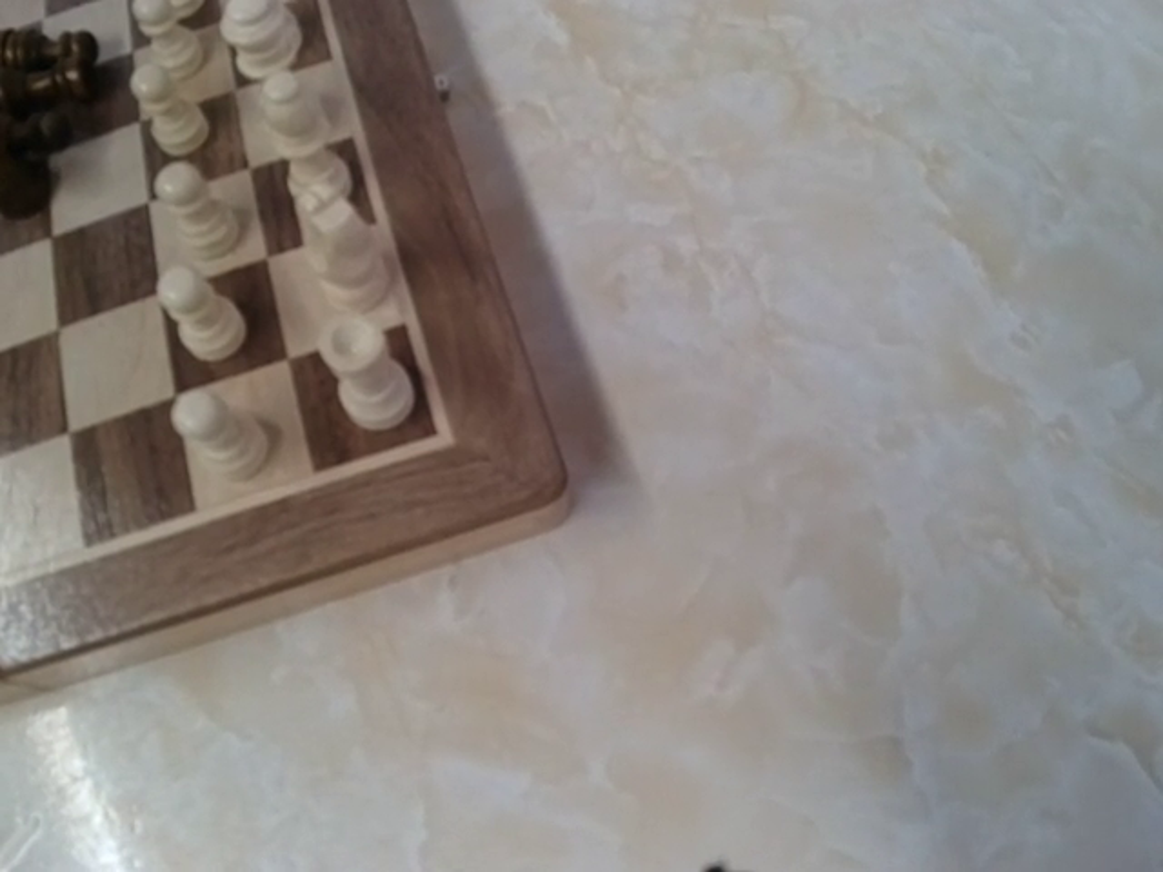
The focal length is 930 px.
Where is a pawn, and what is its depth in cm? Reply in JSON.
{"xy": [211, 327], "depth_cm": 21.1}
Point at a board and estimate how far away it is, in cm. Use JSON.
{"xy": [135, 558], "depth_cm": 20.3}
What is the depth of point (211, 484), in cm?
20.9
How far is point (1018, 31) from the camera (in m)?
0.29
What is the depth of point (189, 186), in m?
0.21
